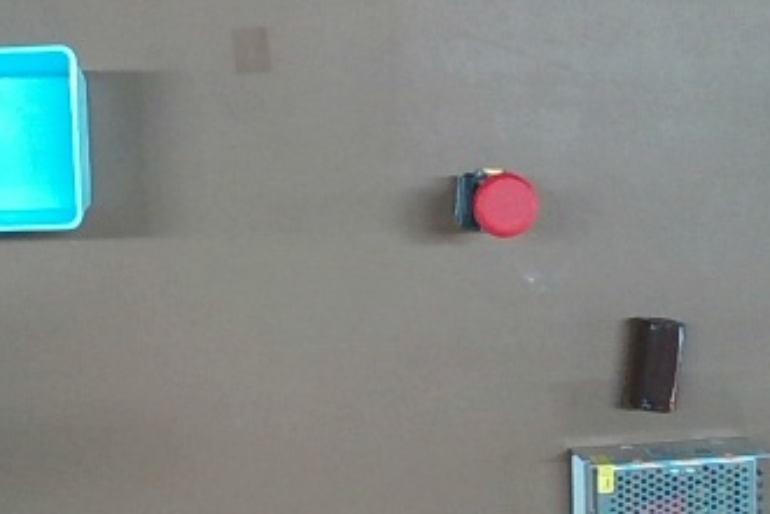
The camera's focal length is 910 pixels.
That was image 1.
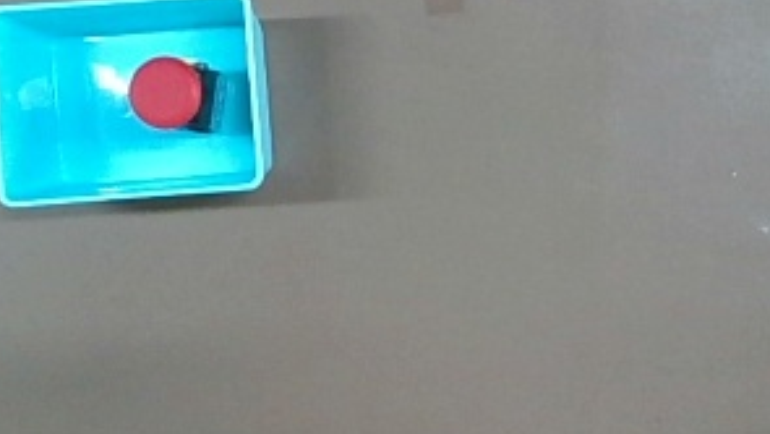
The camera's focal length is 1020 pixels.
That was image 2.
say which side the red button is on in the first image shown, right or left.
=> Right
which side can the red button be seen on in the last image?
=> Left
